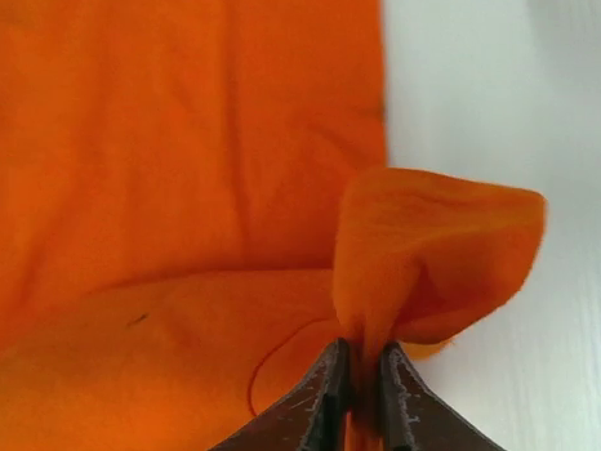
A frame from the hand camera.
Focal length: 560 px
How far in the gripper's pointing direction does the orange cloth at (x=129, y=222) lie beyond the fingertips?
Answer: Still 7.1 in.
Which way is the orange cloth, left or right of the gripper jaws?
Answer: left
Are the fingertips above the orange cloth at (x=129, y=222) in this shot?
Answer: No.
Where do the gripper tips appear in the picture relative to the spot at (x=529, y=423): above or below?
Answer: In the picture, the gripper tips are above the spot at (x=529, y=423).
